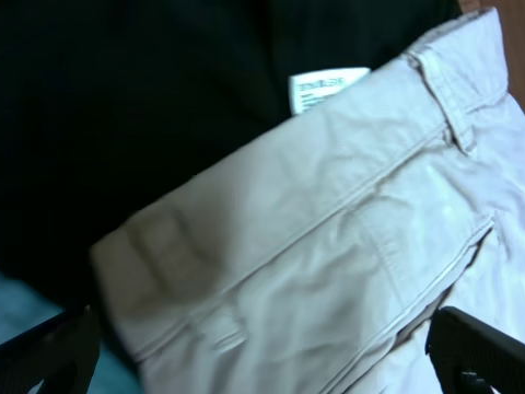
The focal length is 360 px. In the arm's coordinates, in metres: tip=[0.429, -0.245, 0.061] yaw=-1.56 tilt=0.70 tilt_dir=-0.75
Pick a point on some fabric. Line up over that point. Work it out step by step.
Fabric: pixel (382, 207)
Spot straight below the gripper: (222, 304)
Offset right in the picture ≈ 0.062 m
Offset up in the picture ≈ 0.033 m
Picture right, in the arm's axes = (cos(yaw), sin(yaw)) = (cos(-1.56), sin(-1.56)) = (0.011, -1.000)
Picture up, in the arm's axes = (-sin(yaw), cos(yaw)) = (1.000, 0.011)
Move = offset right × picture right + offset up × picture up = 0.062 × (0.011, -1.000) + 0.033 × (1.000, 0.011) = (0.034, -0.062) m
Goal = tip + move = (0.429, -0.245) + (0.034, -0.062) = (0.463, -0.307) m
Length of the move = √(0.034² + (-0.062)²) = 0.071 m
Lined up before the move (within 0.02 m)? 0.071 ≥ 0.02, so no
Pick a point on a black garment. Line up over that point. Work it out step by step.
Black garment: pixel (90, 97)
Spot straight below the gripper: (222, 304)
Offset right in the picture ≈ -0.041 m
Offset up in the picture ≈ 0.065 m
Picture right, in the arm's axes = (cos(yaw), sin(yaw)) = (cos(-1.56), sin(-1.56)) = (0.011, -1.000)
Picture up, in the arm's axes = (-sin(yaw), cos(yaw)) = (1.000, 0.011)
Move = offset right × picture right + offset up × picture up = -0.041 × (0.011, -1.000) + 0.065 × (1.000, 0.011) = (0.065, 0.042) m
Goal = tip + move = (0.429, -0.245) + (0.065, 0.042) = (0.494, -0.203) m
Length of the move = √(0.065² + 0.042²) = 0.077 m
Lined up before the move (within 0.02 m)? 0.077 ≥ 0.02, so no
